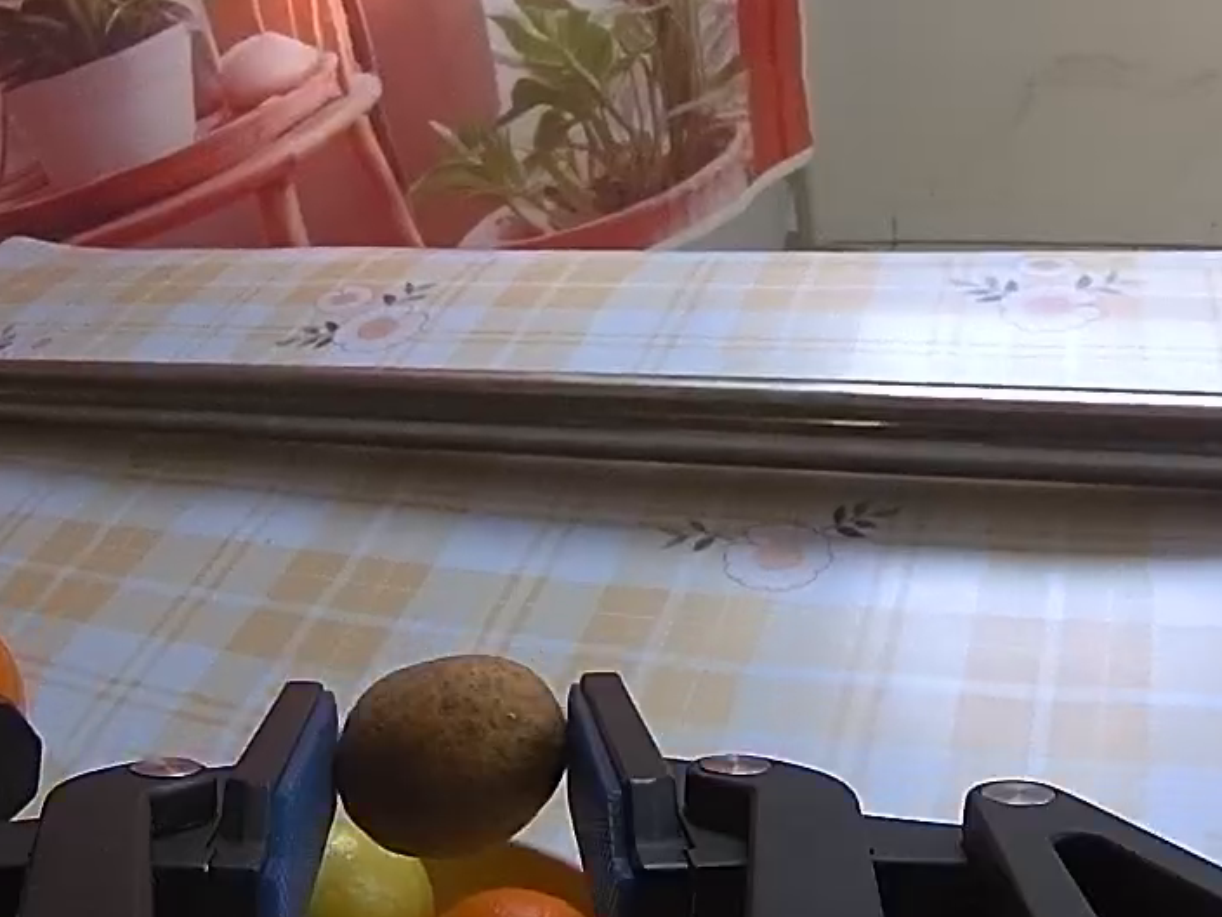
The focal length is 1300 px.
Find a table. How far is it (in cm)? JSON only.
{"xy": [1205, 721], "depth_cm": 26.6}
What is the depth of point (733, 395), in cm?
38.6
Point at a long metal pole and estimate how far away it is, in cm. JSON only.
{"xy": [773, 415], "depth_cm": 38.0}
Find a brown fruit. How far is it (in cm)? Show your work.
Pixel: (453, 749)
Edge pixels: (440, 659), (464, 857)
Size in pixels = sqrt((464 - 440)**2 + (857 - 659)**2) = 199 px
Actual size ~ 2.3 cm
Depth = focal length * actual size / size in pixels = 1300 * 2.3 / 199 = 15.0 cm
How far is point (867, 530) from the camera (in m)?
0.359
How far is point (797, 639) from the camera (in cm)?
33.1
